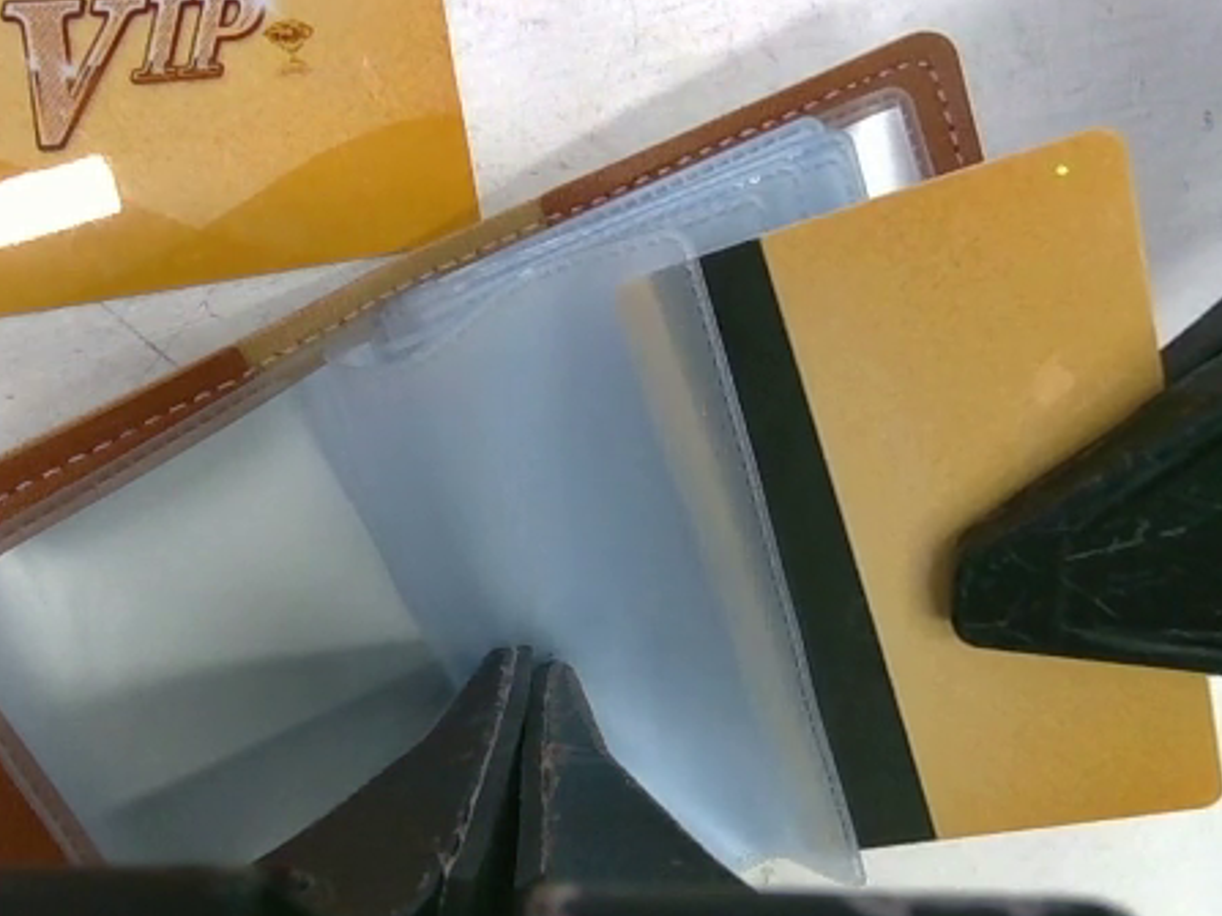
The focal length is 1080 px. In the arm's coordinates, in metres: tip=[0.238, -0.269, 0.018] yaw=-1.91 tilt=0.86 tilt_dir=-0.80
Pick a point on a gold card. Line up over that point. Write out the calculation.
Gold card: at (4, 102)
Where the gripper would land: (512, 673)
Gap right in the image ≈ -0.062 m
Gap up in the image ≈ 0.070 m
Image right, in the arm's axes = (cos(yaw), sin(yaw)) = (cos(-1.91), sin(-1.91)) = (-0.333, -0.943)
Image up, in the arm's axes = (-sin(yaw), cos(yaw)) = (0.943, -0.333)
Move = gap right · image right + gap up · image up = -0.062 · (-0.333, -0.943) + 0.070 · (0.943, -0.333) = (0.087, 0.035) m
Goal = tip + move = (0.238, -0.269) + (0.087, 0.035) = (0.325, -0.234) m
Distance to move = √(0.087² + 0.035²) = 0.094 m
Already lined up (within 0.02 m)? 0.094 ≥ 0.02, so no
